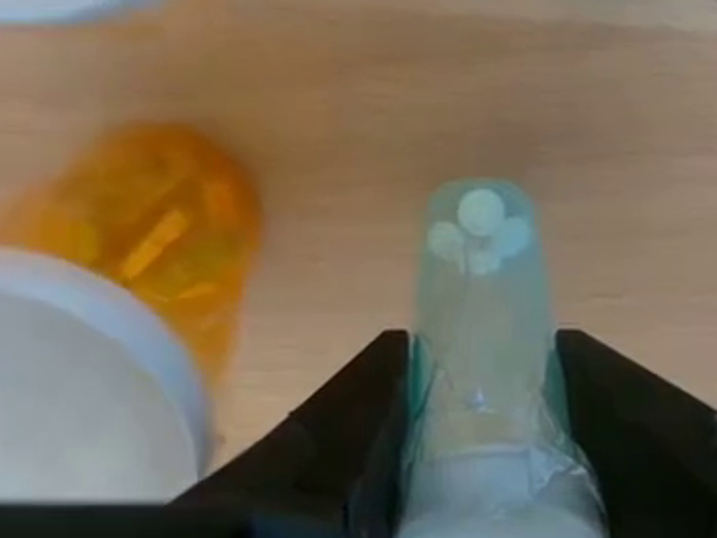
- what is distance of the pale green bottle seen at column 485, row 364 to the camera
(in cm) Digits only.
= 9
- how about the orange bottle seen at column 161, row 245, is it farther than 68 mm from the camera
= Yes.
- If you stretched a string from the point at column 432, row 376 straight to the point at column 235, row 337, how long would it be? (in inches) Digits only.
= 3
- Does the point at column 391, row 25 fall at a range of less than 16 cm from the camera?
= Yes.
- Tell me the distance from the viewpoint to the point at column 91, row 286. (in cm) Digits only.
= 7
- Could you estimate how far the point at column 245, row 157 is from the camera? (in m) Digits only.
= 0.13
